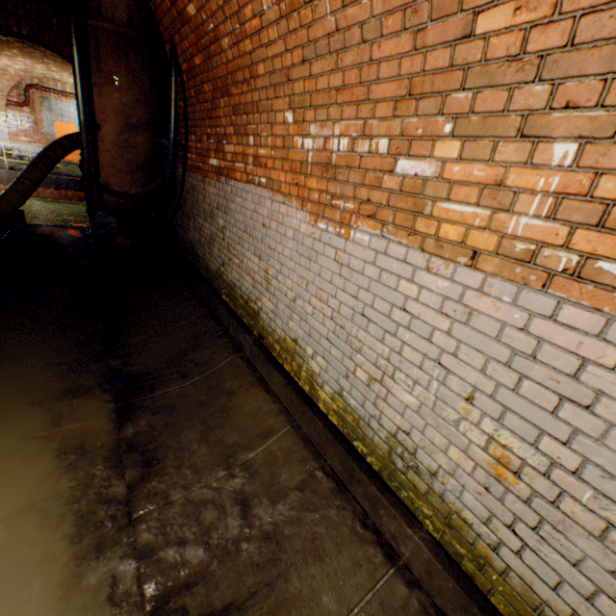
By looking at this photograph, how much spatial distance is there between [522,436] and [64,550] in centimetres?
290

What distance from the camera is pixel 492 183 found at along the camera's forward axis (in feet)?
4.48

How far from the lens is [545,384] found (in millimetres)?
1301

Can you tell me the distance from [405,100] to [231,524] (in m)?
2.94

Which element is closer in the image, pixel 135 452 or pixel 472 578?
pixel 472 578

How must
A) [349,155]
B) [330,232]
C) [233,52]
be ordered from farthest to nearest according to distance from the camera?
[233,52]
[330,232]
[349,155]

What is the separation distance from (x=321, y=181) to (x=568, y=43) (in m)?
1.51

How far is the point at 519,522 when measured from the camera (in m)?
1.45

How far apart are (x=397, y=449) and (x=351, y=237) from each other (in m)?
1.47

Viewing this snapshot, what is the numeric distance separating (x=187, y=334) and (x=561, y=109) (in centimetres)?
422

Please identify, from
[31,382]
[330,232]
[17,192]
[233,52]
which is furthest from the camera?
[17,192]

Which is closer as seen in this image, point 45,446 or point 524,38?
point 524,38

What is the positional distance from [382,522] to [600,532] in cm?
120

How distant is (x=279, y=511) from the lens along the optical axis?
227cm

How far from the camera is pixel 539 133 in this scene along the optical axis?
1.19 metres

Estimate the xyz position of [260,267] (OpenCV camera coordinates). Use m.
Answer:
(-0.53, -0.45, 3.42)

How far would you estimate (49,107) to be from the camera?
56.2 feet

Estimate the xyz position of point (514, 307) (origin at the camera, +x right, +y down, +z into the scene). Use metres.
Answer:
(0.91, 0.00, 1.36)

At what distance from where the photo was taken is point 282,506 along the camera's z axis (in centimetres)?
229

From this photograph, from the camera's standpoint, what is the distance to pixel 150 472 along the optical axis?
254 centimetres

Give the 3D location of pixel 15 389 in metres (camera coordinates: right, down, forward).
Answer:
(-3.09, 0.86, 3.26)

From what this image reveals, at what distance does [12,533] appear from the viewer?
2.11 meters

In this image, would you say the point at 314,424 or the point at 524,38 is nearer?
the point at 524,38
